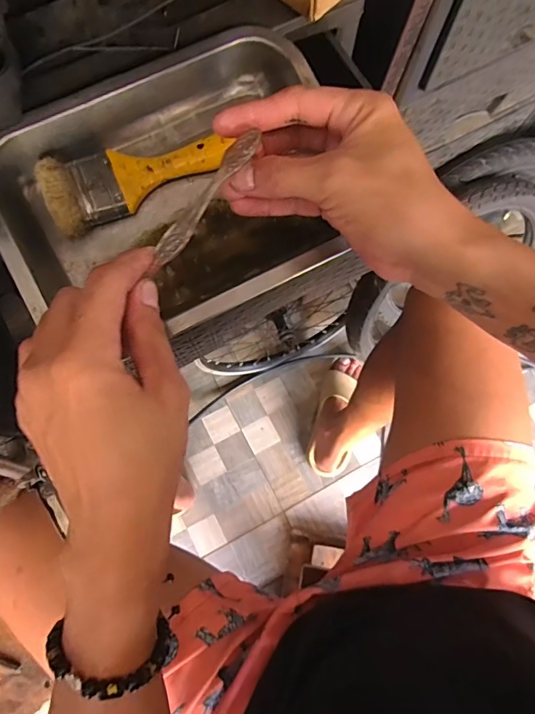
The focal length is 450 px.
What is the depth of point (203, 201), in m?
0.26
